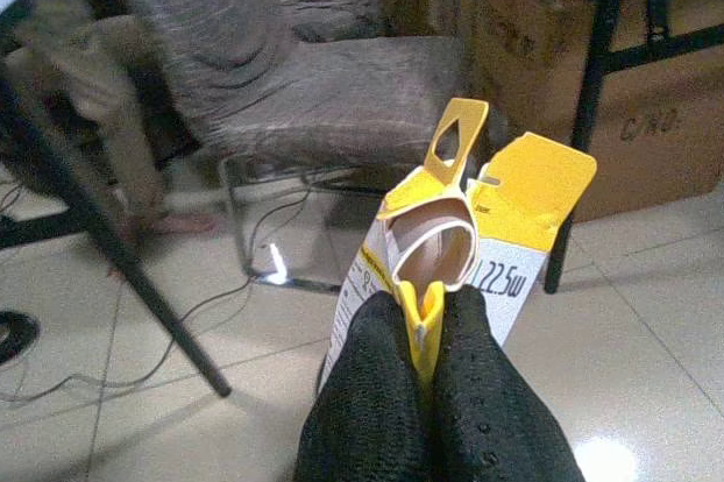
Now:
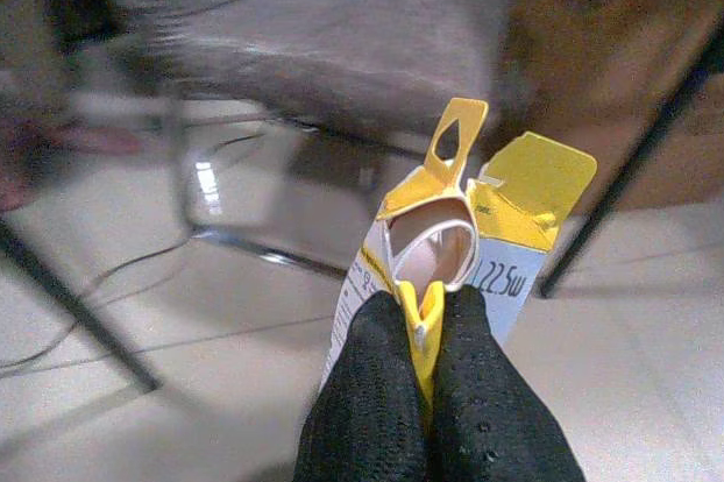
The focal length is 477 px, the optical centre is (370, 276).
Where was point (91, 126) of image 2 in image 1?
[179, 214]
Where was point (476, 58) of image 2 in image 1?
[428, 103]
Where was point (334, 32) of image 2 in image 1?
[326, 105]
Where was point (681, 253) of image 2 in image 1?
[685, 242]
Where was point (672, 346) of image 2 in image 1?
[681, 323]
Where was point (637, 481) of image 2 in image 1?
[652, 443]
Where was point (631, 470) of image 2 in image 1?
[646, 434]
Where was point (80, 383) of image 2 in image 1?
[173, 395]
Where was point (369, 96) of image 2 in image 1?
[351, 141]
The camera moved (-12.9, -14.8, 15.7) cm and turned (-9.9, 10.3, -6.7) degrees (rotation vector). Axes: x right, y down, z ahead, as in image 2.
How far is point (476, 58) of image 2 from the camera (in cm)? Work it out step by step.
Match in image 1: (428, 103)
Lens distortion: small
Without the rotation = (428, 103) rotated by (9.9, -10.3, 6.7) degrees = (369, 8)
Parallax in x = 369 − 476 = -107 px
Pixels from centre = 369 − 370 = -1 px
Depth = (focal length × move right − pixels from centre × move ahead) / parallax = (477 × (-12.9) − (-1) × 15.7) / (-107) = (-6153.3 − (-15.7)) / (-107) = -6137.6 / (-107) = 57.4 cm
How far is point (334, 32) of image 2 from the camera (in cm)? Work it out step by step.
Match in image 1: (326, 105)
Lens distortion: small
Without the rotation = (326, 105) rotated by (9.9, -10.3, 6.7) degrees = (258, -13)
Parallax in x = 258 − 334 = -76 px
Pixels from centre = 258 − 370 = -112 px
Depth = (focal length × move right − pixels from centre × move ahead) / parallax = (477 × (-12.9) − (-112) × 15.7) / (-76) = (-6153.3 − (-1758.4)) / (-76) = -4394.9 / (-76) = 57.8 cm
